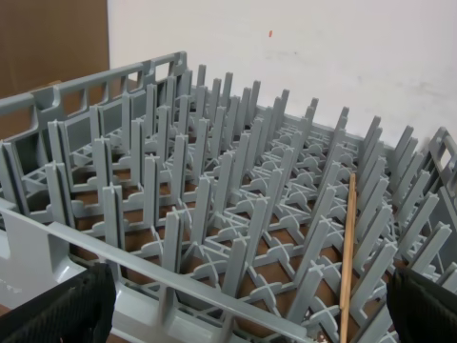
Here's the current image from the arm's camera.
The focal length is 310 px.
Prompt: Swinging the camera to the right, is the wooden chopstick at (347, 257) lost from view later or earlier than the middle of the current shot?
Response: Later.

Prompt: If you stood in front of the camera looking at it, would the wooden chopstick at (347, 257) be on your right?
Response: No.

